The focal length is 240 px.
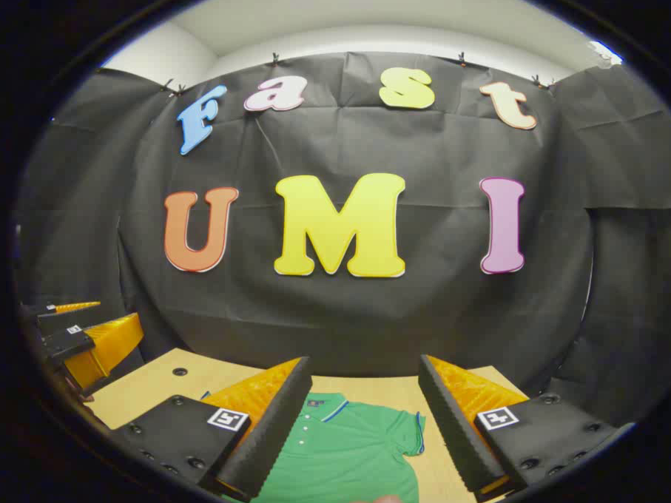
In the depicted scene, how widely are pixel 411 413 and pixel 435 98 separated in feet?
3.602

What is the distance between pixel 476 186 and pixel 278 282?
644mm

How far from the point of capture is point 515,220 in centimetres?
54.0

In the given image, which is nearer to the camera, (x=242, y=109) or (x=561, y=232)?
(x=561, y=232)

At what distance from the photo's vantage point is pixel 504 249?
1.798 ft

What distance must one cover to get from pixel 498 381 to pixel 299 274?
68.1 centimetres

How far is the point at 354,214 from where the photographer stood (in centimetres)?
62.1

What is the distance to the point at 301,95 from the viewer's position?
67.6cm

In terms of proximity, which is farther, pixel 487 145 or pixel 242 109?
pixel 242 109

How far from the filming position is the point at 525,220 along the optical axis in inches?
21.07

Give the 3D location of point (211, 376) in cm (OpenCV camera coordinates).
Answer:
(-38.0, 40.8, 54.4)

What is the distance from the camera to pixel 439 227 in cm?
58.9

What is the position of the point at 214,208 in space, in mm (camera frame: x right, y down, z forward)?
(-381, -153, 665)

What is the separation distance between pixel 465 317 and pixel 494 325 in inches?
4.49

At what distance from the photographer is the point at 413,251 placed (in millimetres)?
599

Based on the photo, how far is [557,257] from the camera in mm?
511

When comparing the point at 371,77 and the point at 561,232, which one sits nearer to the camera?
the point at 561,232
